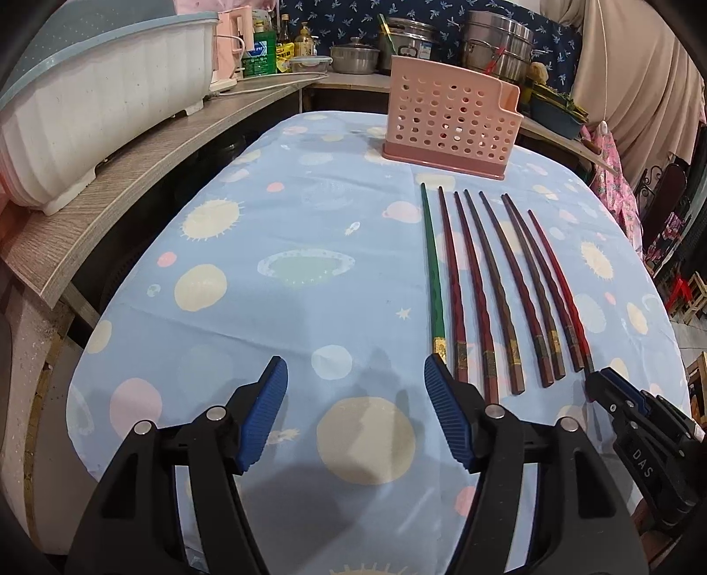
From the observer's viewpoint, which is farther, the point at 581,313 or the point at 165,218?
the point at 165,218

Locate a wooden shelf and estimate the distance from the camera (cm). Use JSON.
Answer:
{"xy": [146, 177], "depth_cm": 19.2}

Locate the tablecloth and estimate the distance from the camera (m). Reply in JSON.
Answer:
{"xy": [287, 266], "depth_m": 0.206}

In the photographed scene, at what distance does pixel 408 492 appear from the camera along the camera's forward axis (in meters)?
0.111

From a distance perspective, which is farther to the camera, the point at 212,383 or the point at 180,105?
the point at 180,105

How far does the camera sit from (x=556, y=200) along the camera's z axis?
1.043ft

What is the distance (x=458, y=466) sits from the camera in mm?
119

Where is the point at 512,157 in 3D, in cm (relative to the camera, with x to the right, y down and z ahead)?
(30.2, -24.6, 41.2)

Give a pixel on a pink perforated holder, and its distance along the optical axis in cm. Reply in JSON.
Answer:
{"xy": [446, 120], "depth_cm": 28.3}

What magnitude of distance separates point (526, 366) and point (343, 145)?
0.358 metres

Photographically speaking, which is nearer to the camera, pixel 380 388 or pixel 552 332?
pixel 380 388

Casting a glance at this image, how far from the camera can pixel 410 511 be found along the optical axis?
104mm

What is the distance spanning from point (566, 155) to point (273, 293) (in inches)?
42.07

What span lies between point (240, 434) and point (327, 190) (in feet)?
0.840

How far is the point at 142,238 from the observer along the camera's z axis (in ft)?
1.603

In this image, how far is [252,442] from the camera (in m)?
0.069

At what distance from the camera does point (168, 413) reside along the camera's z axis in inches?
4.95

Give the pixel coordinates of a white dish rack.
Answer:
[89, 115]

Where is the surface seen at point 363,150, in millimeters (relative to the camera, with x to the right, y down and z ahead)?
(12, -193, 352)

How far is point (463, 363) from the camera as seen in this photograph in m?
0.158

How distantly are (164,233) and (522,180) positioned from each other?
19.24 inches
